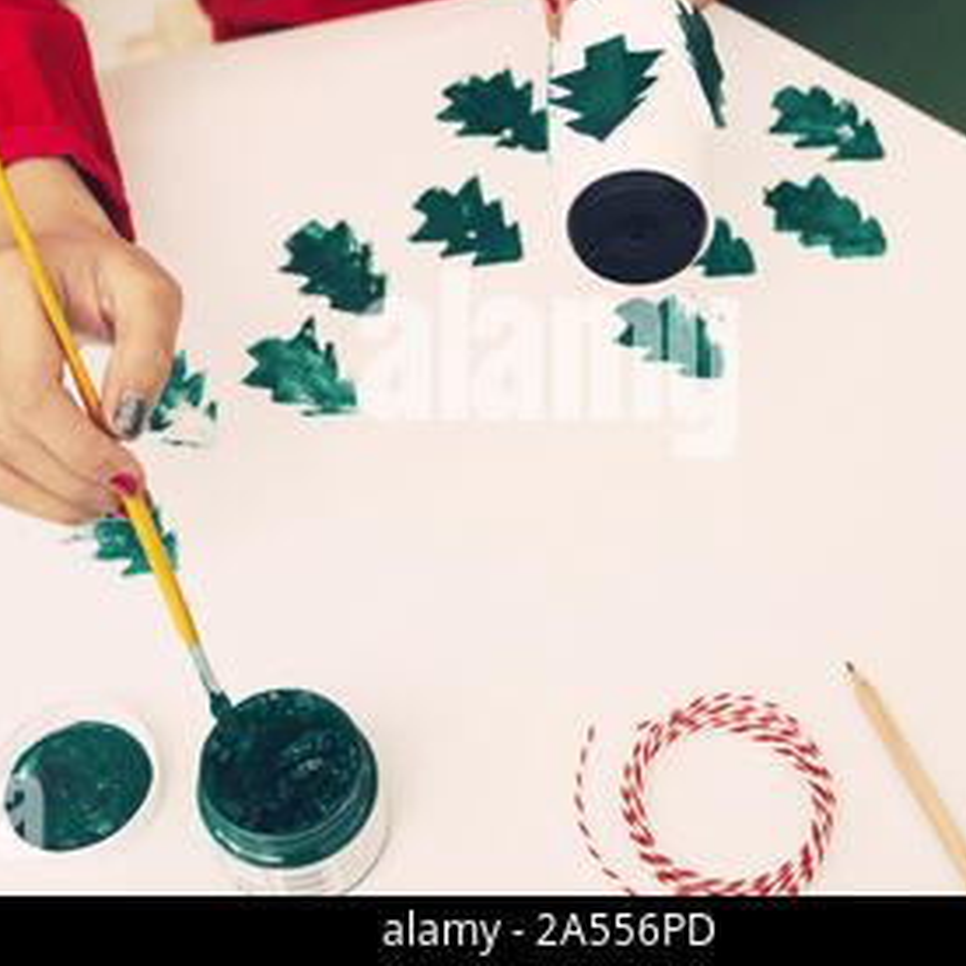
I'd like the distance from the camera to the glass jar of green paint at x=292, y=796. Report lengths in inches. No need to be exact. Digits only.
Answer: 21
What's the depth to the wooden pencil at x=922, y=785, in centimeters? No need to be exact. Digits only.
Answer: 55
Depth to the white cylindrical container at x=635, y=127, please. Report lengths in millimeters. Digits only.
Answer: 599
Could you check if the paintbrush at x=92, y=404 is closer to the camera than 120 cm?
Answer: Yes.
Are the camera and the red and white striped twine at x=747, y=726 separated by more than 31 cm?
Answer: Yes.
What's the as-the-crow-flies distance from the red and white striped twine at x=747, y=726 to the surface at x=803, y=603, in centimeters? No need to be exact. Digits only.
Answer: 4
